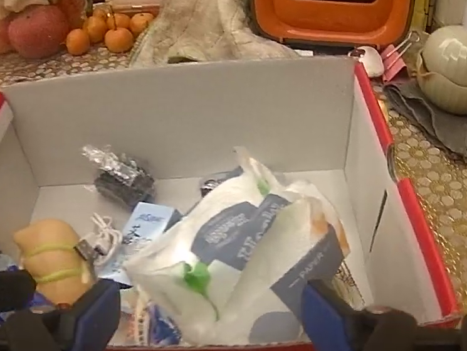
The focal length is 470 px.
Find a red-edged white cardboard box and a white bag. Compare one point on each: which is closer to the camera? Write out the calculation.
Red-edged white cardboard box: at (311, 120), depth ≈ 35.3 cm
White bag: at (228, 273), depth ≈ 20.0 cm
Depths: 20.0 < 35.3
Closer to the camera: white bag
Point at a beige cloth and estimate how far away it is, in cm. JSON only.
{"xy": [204, 21], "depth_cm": 54.7}
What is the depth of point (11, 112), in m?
0.341
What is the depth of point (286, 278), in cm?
20.9
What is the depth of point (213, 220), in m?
0.232
